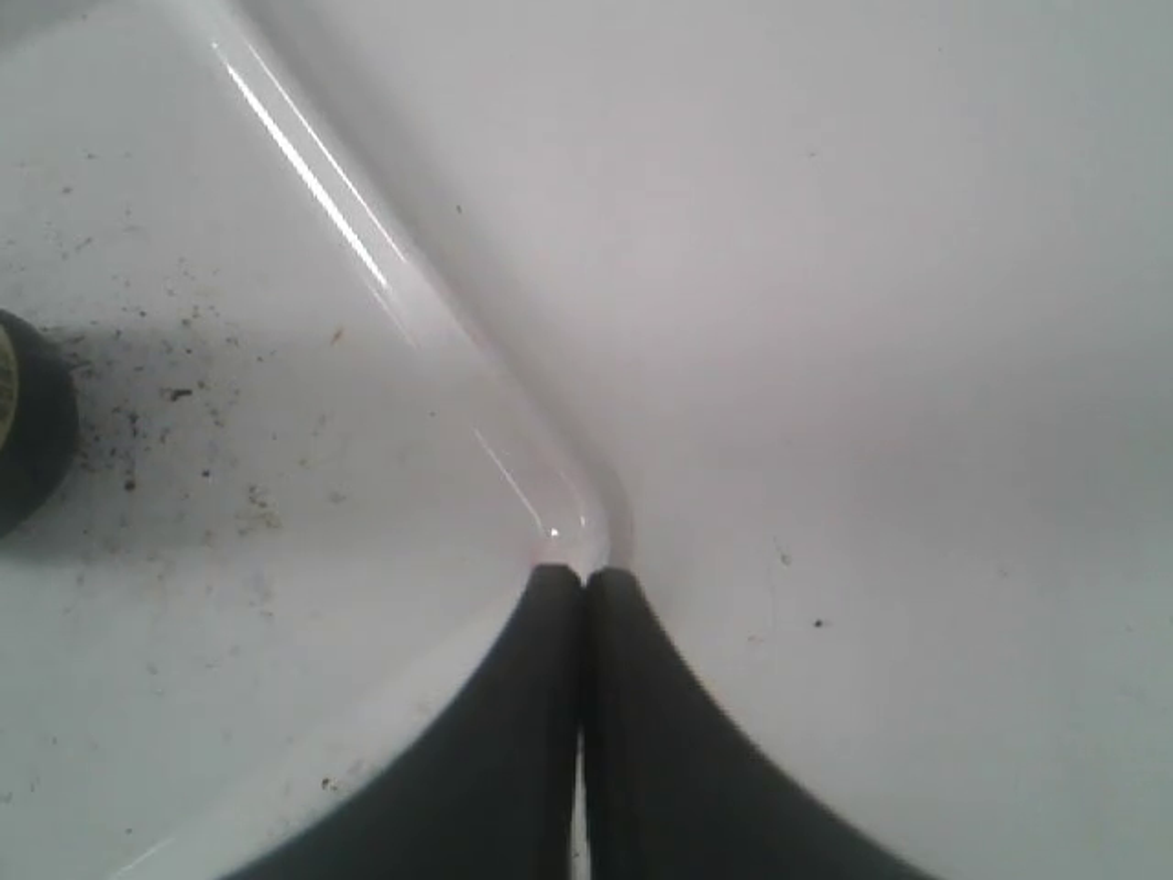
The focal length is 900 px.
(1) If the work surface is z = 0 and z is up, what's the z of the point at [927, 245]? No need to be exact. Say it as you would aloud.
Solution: zero centimetres
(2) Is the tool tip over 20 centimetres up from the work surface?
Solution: no
